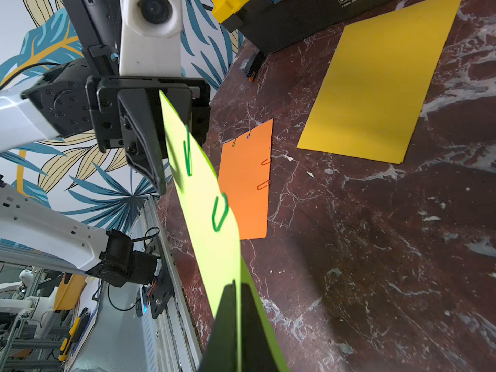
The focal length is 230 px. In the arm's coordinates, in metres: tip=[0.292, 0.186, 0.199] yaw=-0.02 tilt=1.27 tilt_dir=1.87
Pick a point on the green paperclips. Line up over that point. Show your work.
Green paperclips: at (219, 212)
Going straight down, the gripper lands at: (392, 333)
Offset right in the picture ≈ 0.005 m (measured parallel to the ground, though from here the point appears left of the landing spot)
Offset up in the picture ≈ 0.027 m
Picture right, in the arm's axes = (cos(yaw), sin(yaw)) = (cos(-0.02), sin(-0.02)) = (1.000, -0.020)
Picture up, in the arm's axes = (-sin(yaw), cos(yaw)) = (0.020, 1.000)
Move = offset right × picture right + offset up × picture up = 0.005 × (1.000, -0.020) + 0.027 × (0.020, 1.000) = (0.006, 0.027) m
Target = tip + move = (0.292, 0.186) + (0.006, 0.027) = (0.298, 0.213) m
Distance to move = √(0.006² + 0.027²) = 0.028 m
Already lined up (within 0.02 m)? 0.028 ≥ 0.02, so no
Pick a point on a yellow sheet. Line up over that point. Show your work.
Yellow sheet: at (375, 78)
Going straight down, the gripper lands at: (392, 333)
Offset right in the picture ≈ 0.082 m (measured parallel to the ground, though from here the point appears left of the landing spot)
Offset up in the picture ≈ 0.258 m
Picture right, in the arm's axes = (cos(yaw), sin(yaw)) = (cos(-0.02), sin(-0.02)) = (1.000, -0.020)
Picture up, in the arm's axes = (-sin(yaw), cos(yaw)) = (0.020, 1.000)
Move = offset right × picture right + offset up × picture up = 0.082 × (1.000, -0.020) + 0.258 × (0.020, 1.000) = (0.087, 0.256) m
Target = tip + move = (0.292, 0.186) + (0.087, 0.256) = (0.379, 0.442) m
Distance to move = √(0.087² + 0.256²) = 0.270 m
Already lined up (within 0.02 m)? 0.270 ≥ 0.02, so no
